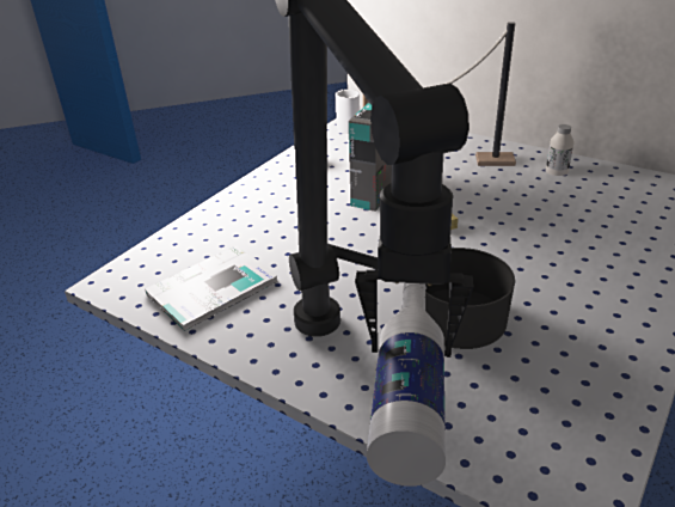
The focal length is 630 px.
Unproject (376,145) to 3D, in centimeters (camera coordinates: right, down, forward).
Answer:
(3.8, -10.4, 61.3)

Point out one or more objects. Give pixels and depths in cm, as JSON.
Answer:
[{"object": "bottle", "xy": [560, 152], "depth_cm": 154.1}, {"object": "mug", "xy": [347, 108], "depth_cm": 179.0}, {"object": "book", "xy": [210, 287], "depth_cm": 122.2}]

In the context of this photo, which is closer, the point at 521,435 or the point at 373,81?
the point at 373,81

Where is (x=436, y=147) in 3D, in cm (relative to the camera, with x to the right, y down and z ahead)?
(9.0, -9.7, 58.3)

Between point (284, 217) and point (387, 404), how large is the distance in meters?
0.879

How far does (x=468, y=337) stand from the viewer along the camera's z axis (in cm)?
106.6

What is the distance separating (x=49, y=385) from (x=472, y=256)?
172.8 centimetres

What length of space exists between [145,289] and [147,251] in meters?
0.160

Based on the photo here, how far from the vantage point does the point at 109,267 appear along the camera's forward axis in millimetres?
1318

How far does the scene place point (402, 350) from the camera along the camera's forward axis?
27.40 inches

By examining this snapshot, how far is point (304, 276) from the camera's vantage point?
104.4cm

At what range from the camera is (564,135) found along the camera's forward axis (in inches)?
60.17

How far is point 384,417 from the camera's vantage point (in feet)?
2.032

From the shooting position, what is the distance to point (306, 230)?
0.999 metres

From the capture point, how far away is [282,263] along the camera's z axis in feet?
4.289

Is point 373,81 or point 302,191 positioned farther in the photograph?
point 302,191

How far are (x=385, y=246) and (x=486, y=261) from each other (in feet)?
1.811
